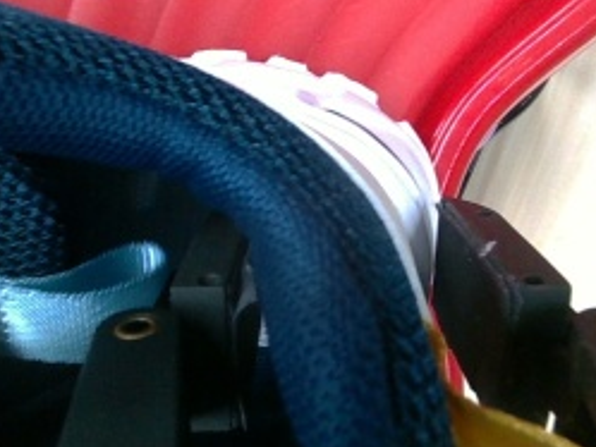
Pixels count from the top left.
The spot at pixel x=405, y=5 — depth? About 14.3 centimeters from the camera.
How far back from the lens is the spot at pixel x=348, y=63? About 14.7 centimeters.
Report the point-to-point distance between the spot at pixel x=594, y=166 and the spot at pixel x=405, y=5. Roughly 33.9 centimeters.
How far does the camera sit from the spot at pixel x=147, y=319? Estimated at 7.3 centimeters.
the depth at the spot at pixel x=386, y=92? 14.4 centimeters from the camera.
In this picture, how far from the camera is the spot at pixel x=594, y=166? Estimated at 41.1 centimeters.
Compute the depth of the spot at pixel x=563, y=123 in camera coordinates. That's 41.4 centimeters.
